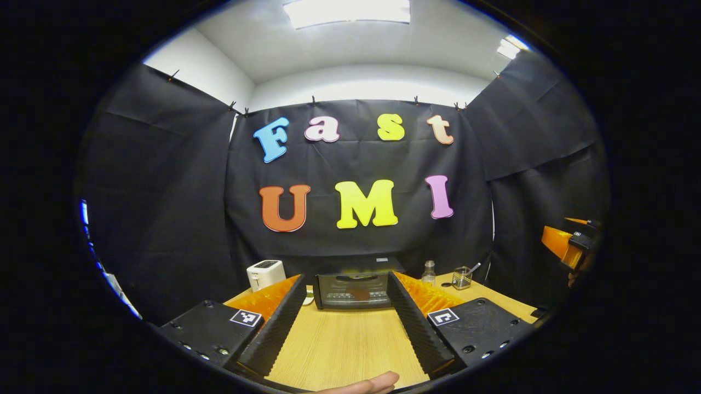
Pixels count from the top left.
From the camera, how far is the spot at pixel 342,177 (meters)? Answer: 0.990 meters.
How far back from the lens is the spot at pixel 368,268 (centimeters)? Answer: 58.7 centimeters.
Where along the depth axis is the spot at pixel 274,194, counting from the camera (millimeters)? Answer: 926 millimeters.
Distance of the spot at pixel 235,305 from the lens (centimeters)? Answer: 7.2 centimeters.
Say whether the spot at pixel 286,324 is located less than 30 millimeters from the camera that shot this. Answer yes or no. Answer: No.
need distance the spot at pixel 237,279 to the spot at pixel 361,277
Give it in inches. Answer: 31.1 inches.
